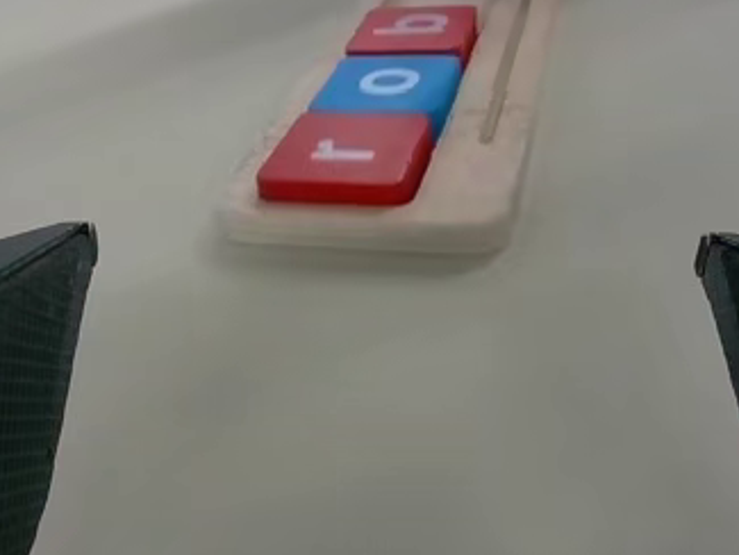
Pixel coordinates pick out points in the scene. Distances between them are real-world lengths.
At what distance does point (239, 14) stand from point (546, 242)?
0.540 ft

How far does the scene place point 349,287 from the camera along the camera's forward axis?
170mm

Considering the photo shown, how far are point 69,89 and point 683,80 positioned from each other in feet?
0.562

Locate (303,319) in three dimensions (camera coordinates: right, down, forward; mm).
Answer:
(-12, 7, 164)

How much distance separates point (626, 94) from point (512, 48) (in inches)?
1.25

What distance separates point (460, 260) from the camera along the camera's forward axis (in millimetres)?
173

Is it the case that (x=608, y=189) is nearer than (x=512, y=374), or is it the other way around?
(x=512, y=374)

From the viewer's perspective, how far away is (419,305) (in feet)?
0.536

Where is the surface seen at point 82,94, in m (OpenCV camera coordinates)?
(-0.084, -0.054, 0.256)

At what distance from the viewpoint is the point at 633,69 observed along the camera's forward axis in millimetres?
229

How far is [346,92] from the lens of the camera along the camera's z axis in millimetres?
210

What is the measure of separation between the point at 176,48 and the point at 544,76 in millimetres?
117

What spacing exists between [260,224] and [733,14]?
0.155m

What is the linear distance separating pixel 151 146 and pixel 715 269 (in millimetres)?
160

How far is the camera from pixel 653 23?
251 mm

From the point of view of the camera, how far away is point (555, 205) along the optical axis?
18.4cm

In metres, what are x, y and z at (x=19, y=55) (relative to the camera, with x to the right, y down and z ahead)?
(-0.117, -0.074, 0.288)

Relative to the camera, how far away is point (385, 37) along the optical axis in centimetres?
23.7

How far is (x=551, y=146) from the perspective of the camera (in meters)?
0.204
